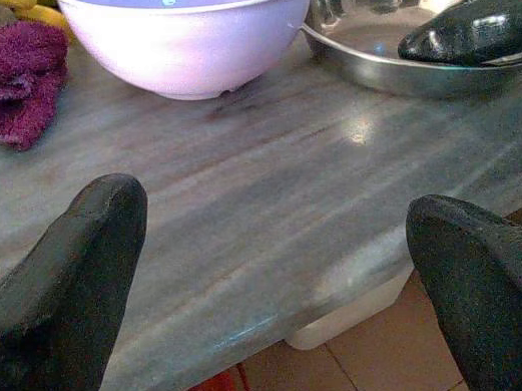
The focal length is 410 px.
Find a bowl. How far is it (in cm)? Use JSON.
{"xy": [186, 18], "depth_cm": 16.6}
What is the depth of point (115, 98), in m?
0.231
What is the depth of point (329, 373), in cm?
79.5
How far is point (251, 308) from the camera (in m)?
0.133
